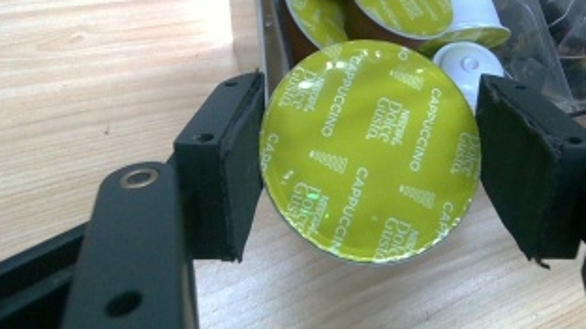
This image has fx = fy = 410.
(1) From the camera, how far is the round lime-green foil-topped coffee capsule at pixel [370, 143]? Answer in millimeters.
Solution: 86 millimetres.
(2) Confirm or deny: the round lime-green foil-topped coffee capsule at pixel [370, 143] is wider than 30 millimetres. Yes or no?
Solution: Yes.
